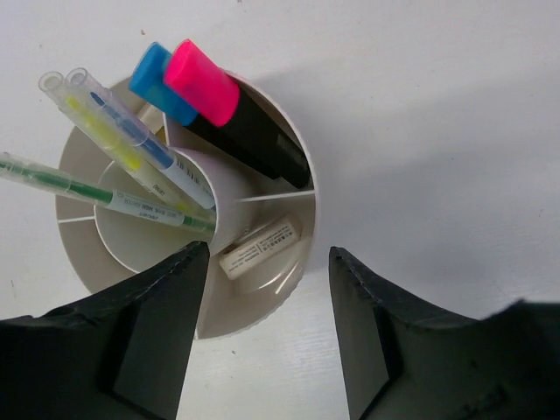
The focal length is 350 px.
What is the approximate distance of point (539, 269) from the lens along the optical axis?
0.243 metres

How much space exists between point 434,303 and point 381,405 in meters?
0.205

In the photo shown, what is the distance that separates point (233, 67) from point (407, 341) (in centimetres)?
25.1

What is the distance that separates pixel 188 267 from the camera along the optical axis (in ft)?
0.401

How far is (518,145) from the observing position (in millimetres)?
238

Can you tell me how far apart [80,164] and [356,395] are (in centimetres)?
18.8

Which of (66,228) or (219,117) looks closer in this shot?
(219,117)

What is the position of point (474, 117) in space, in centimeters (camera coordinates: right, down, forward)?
(13.7, -6.7, 24.0)

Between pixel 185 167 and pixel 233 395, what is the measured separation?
0.220 meters

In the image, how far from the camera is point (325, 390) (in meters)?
0.277

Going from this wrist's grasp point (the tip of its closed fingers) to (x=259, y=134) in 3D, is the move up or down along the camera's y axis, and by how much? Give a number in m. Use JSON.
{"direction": "up", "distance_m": 0.058}

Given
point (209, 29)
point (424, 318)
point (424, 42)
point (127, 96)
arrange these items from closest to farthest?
point (424, 318) < point (127, 96) < point (424, 42) < point (209, 29)

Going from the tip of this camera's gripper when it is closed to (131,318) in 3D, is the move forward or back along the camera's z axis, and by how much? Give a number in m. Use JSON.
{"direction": "back", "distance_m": 0.072}

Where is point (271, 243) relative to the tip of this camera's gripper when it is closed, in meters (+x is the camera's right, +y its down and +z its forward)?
(0.001, 0.001, 0.048)

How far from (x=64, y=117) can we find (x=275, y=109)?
213 millimetres

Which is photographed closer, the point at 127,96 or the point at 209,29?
the point at 127,96

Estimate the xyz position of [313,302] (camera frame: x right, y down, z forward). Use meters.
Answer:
(0.026, 0.070, 0.271)

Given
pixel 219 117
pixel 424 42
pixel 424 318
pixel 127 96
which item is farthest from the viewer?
pixel 424 42

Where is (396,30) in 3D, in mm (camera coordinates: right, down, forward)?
(83, -130, 242)

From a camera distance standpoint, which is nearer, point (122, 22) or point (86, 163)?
point (86, 163)

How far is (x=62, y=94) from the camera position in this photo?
0.113 m

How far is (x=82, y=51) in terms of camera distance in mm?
278

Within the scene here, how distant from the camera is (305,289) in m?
0.271

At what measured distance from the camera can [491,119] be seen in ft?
0.782

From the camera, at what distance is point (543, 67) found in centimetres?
23.1

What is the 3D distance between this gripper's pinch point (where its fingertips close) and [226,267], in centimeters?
5.9

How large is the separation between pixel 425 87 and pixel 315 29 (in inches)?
3.56
